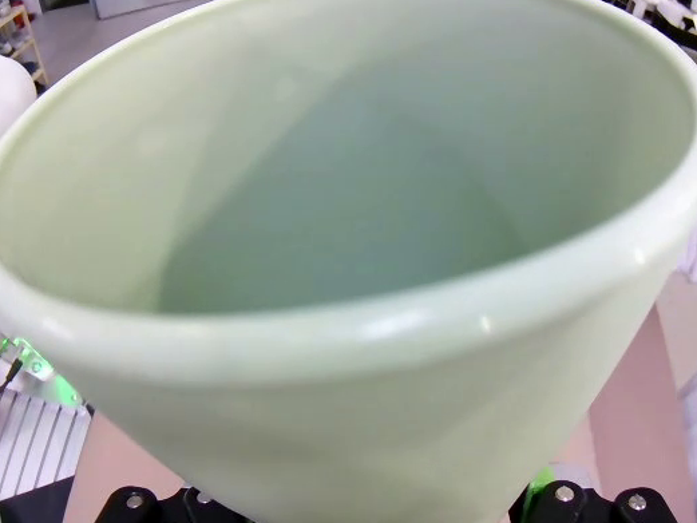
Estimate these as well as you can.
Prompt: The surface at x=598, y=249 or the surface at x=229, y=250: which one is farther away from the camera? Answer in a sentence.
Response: Comparing how far the surface at x=598, y=249 and the surface at x=229, y=250 are from the camera, the farther is the surface at x=229, y=250.

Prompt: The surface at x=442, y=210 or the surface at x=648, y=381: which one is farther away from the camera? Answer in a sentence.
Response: Comparing how far the surface at x=442, y=210 and the surface at x=648, y=381 are from the camera, the farther is the surface at x=648, y=381.

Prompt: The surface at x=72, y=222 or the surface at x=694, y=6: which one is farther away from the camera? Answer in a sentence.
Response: Comparing how far the surface at x=72, y=222 and the surface at x=694, y=6 are from the camera, the farther is the surface at x=694, y=6.

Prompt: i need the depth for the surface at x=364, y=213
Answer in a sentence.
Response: The camera sees the surface at x=364, y=213 at a depth of 12.8 centimetres.

